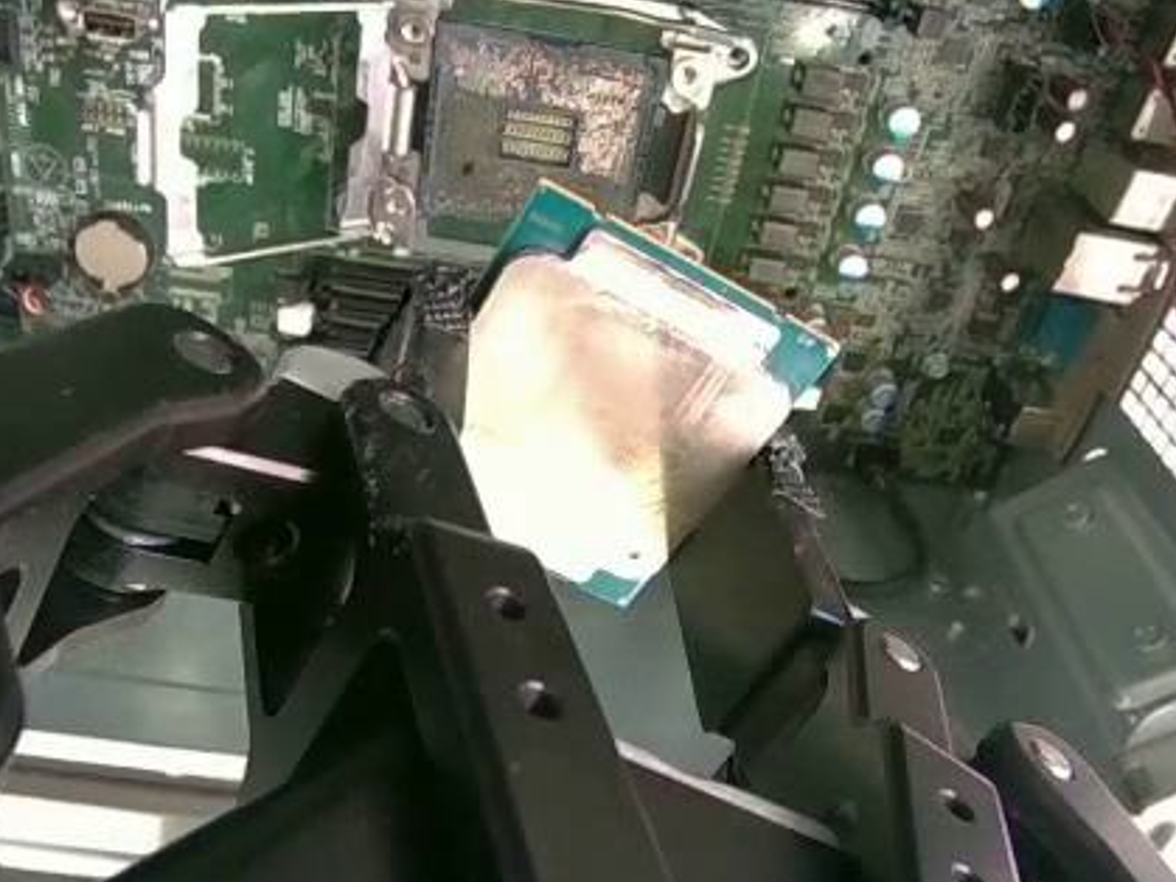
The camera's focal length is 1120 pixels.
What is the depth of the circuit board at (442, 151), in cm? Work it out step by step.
Actual size ≈ 30.3 cm
Edge pixels: (7, 151), (1174, 151)
Apparent size = 1174 - 7 = 1167 px
Distance from the camera = focal length · actual size / apparent size = 1120 · 30.3 / 1167 = 29.1 cm
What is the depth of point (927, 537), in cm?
32.9
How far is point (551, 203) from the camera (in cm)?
13.2
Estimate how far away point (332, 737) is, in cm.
9.3
